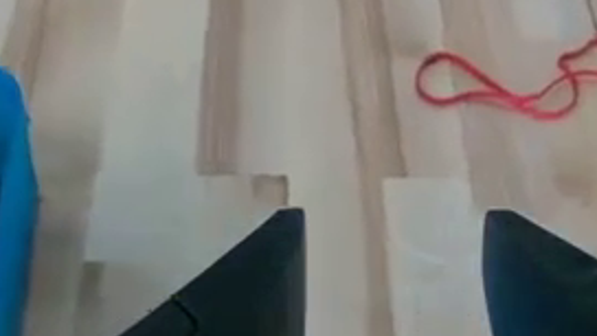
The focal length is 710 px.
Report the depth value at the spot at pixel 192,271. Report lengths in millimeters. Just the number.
309

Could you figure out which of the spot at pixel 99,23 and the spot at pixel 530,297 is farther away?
spot at pixel 99,23

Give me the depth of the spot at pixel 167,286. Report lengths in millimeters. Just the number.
305

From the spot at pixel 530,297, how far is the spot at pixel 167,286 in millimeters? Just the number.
236

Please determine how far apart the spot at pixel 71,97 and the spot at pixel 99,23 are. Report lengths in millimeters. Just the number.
49

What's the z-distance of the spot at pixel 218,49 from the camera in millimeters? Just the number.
372

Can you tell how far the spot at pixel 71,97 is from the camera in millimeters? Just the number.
350

